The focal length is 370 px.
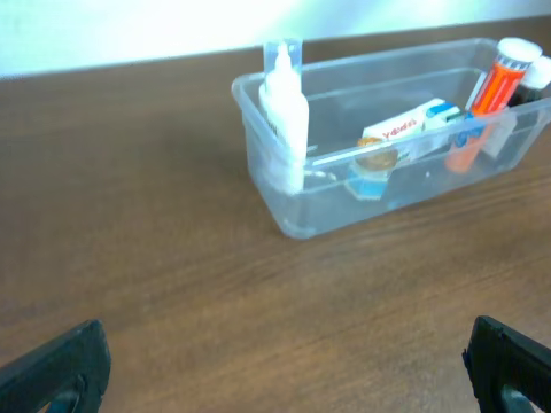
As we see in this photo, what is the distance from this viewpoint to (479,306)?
29.5 cm

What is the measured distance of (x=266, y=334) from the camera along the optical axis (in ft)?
0.906

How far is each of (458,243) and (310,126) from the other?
19.0 centimetres

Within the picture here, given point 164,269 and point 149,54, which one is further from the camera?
point 149,54

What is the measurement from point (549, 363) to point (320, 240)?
0.896 feet

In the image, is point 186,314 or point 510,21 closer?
point 186,314

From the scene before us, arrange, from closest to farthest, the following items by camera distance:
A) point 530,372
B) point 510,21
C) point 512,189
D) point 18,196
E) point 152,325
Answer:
1. point 530,372
2. point 152,325
3. point 18,196
4. point 512,189
5. point 510,21

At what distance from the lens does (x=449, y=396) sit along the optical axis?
247 millimetres

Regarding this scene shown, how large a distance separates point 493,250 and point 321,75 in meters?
0.232

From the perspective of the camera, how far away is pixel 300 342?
272 mm

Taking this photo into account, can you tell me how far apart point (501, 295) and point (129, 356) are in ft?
0.969

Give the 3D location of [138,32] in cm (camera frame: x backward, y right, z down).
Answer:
(-54.3, -19.7, -25.1)

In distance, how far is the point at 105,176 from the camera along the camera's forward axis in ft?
1.281

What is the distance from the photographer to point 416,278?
1.025 ft

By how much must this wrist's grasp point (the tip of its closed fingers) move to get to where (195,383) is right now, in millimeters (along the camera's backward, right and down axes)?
(-156, -56, 85)

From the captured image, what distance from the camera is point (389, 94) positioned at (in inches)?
16.47

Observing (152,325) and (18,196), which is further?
(18,196)

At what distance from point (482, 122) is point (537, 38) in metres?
0.573

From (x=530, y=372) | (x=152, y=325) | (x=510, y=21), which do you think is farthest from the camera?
(x=510, y=21)

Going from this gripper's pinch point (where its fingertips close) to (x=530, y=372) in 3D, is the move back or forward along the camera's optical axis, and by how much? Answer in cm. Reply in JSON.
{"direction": "back", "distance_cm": 2.6}

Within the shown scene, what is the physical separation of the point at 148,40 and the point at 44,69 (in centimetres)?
14.9

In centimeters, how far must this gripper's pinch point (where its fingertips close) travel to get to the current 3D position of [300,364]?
18.4

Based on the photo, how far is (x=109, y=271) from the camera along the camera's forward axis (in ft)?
1.019

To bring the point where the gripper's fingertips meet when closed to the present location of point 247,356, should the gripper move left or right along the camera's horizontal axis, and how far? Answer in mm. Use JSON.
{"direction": "left", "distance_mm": 23}

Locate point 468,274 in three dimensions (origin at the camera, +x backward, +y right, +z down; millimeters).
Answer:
(-315, 168, 59)

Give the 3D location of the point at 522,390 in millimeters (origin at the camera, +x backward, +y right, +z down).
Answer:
(-72, 50, 37)

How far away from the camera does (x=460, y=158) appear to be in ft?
1.122
